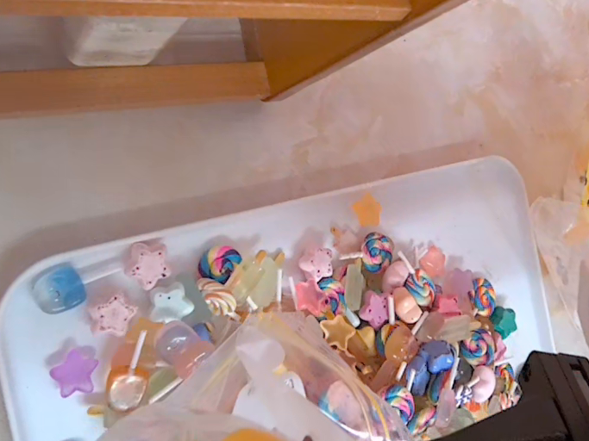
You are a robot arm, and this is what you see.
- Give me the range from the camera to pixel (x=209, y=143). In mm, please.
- around 353 mm
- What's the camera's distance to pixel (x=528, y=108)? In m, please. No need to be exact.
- around 0.48 m
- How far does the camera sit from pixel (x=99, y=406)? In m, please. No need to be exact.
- around 0.32 m
